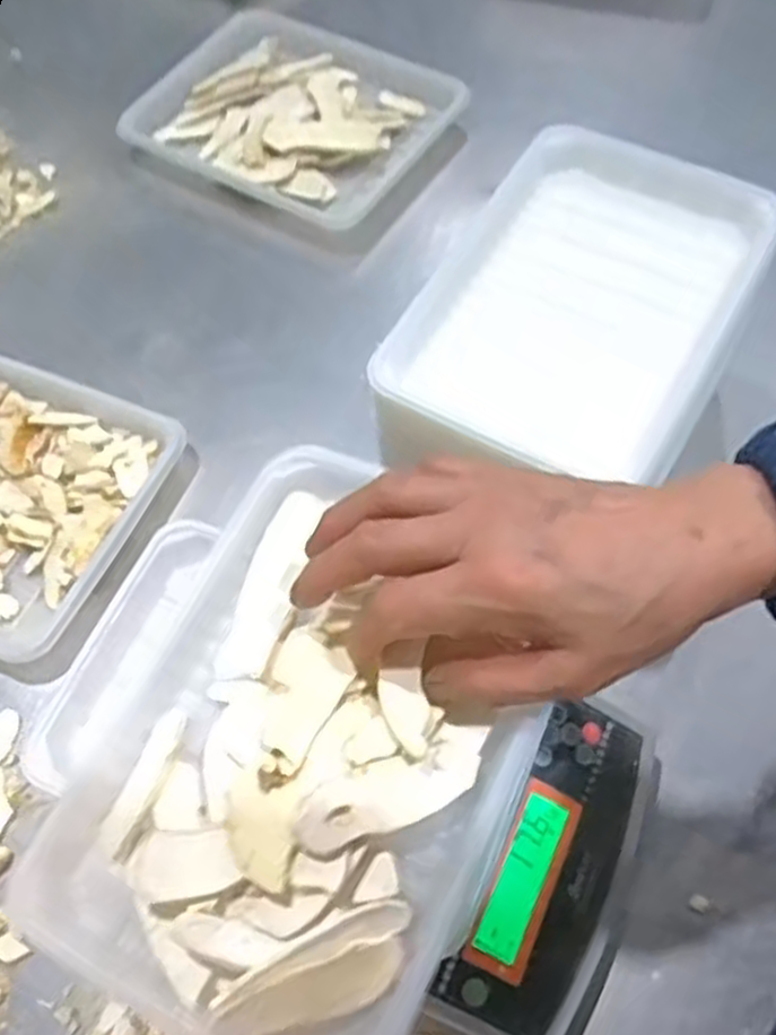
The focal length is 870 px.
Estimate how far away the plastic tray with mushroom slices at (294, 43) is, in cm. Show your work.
Endpoints: (117, 134), (469, 93)
Actual size ≈ 31.9 cm
Size in pixels = sqrt((469 - 117)^2 + (134 - 93)^2) = 354 px
Depth = focal length * actual size / size in pixels = 870 * 31.9 / 354 = 78.4 cm
